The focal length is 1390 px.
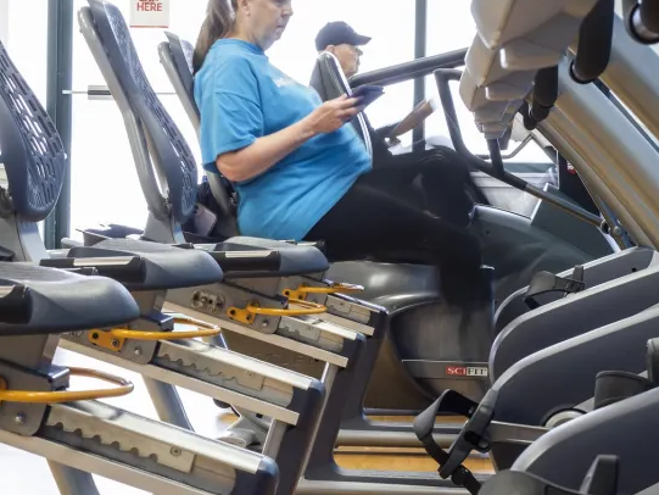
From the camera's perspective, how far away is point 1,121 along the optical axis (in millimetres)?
2115

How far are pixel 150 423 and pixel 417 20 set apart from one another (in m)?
6.63

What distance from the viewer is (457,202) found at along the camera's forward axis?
3.71 m

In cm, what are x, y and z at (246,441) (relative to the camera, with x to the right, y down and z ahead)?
(-20, 47, 336)

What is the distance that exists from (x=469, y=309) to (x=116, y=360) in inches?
67.2

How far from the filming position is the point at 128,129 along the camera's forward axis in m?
3.18

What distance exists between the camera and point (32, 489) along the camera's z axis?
2.94 meters

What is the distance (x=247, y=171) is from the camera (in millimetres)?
3318

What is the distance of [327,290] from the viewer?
10.1ft

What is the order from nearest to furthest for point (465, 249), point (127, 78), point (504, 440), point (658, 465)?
1. point (658, 465)
2. point (504, 440)
3. point (127, 78)
4. point (465, 249)

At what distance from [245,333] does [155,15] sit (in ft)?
19.1

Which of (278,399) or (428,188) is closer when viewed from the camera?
(278,399)

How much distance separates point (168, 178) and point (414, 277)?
0.86 meters

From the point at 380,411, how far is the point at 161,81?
4.54 metres

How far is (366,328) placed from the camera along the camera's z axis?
3.01 meters

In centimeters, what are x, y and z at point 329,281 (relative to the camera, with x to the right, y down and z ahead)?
(0, 9, 368)

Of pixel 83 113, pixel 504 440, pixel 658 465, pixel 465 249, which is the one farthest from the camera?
pixel 83 113

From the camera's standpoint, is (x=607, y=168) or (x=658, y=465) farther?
(x=607, y=168)

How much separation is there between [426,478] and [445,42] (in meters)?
5.32

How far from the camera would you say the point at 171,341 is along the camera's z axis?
219cm

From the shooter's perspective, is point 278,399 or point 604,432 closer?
point 604,432

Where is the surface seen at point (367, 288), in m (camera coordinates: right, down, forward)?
(0.10, 0.11, 3.68)

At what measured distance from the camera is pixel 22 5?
8.33 meters
